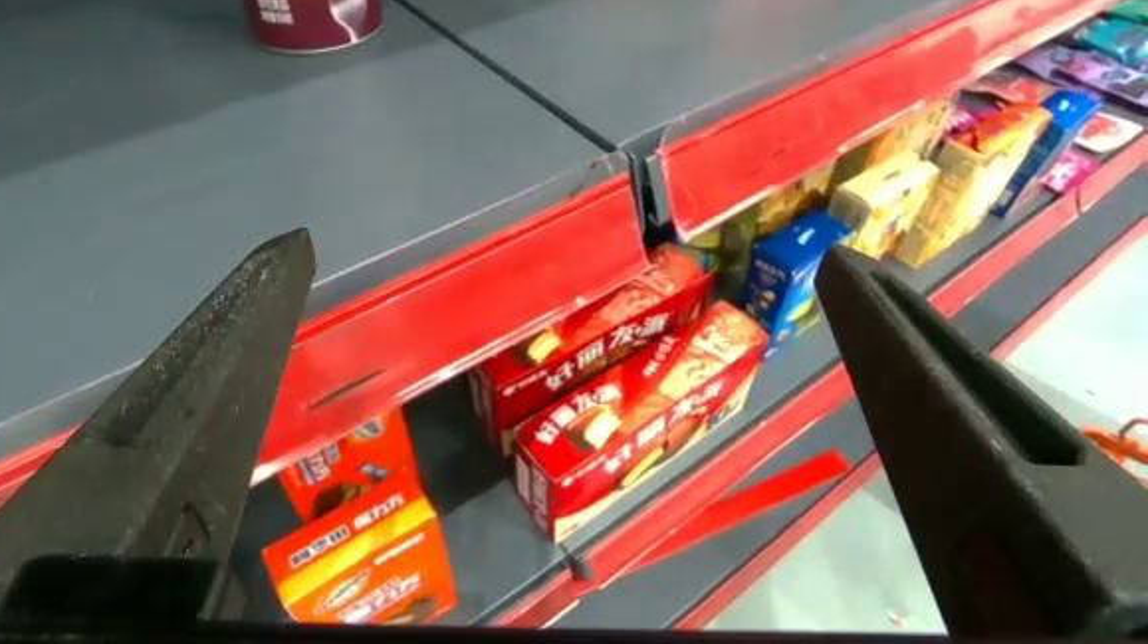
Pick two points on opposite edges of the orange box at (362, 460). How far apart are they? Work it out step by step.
Real span ~ 9.6 cm
Opposite edges: (289, 495), (409, 438)
Span in the image = sqrt((409 - 289)**2 + (495 - 438)**2) = 133 px
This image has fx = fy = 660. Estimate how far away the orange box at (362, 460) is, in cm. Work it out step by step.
Depth = focal length * real span / span in the image = 660 * 9.6 / 133 = 47.6 cm
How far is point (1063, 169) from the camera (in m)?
0.872
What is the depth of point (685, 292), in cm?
61.5
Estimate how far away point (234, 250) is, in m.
0.219
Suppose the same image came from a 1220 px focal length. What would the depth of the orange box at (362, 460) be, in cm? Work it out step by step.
Depth = focal length * real span / span in the image = 1220 * 9.6 / 133 = 88.1 cm
